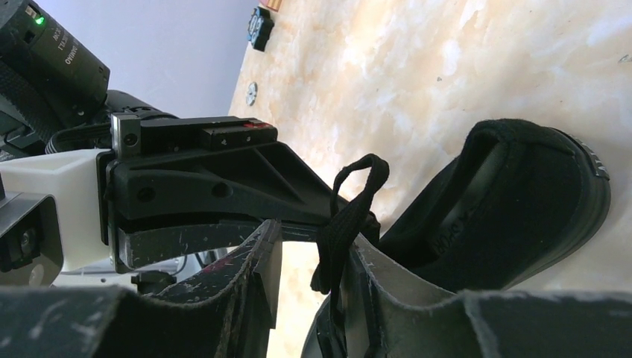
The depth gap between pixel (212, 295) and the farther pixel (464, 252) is 7.5 cm.
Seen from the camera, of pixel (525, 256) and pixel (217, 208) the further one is pixel (217, 208).
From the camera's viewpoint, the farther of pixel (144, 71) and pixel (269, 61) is pixel (144, 71).
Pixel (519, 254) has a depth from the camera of 13.4 cm.
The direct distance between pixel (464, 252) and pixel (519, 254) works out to 2.1 cm.
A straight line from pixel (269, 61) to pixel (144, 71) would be 27.4 cm long.
